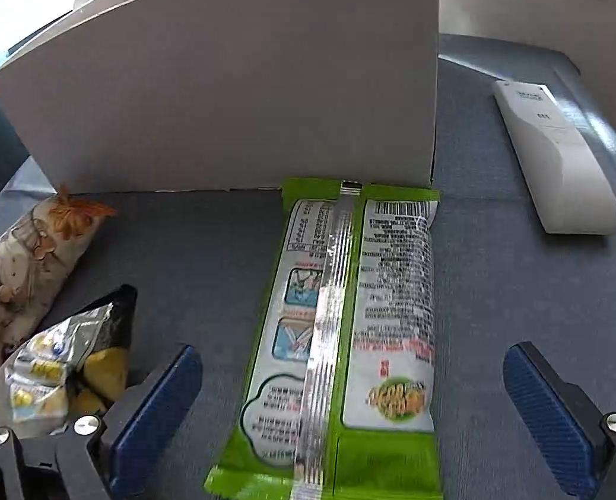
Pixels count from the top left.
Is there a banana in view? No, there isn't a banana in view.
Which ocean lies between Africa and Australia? The Indian Ocean
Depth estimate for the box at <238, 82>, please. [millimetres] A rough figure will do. About 145 mm.
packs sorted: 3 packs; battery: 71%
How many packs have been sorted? 3 packs
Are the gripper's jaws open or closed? Open
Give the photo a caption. A green and white packet lies between two blue gripper pads on a dark grey surface.
